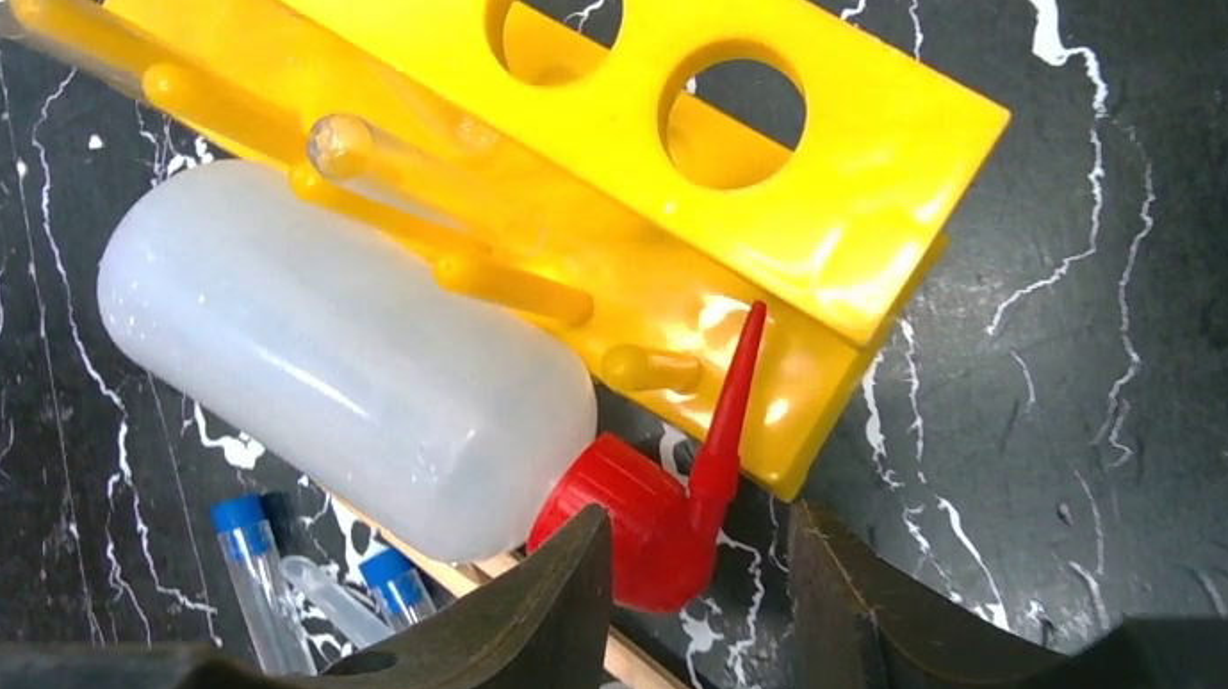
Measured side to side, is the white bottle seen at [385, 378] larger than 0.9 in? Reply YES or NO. YES.
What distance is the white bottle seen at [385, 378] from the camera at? Approximately 16.2 cm.
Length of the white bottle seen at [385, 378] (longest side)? Approximately 10.9 cm.
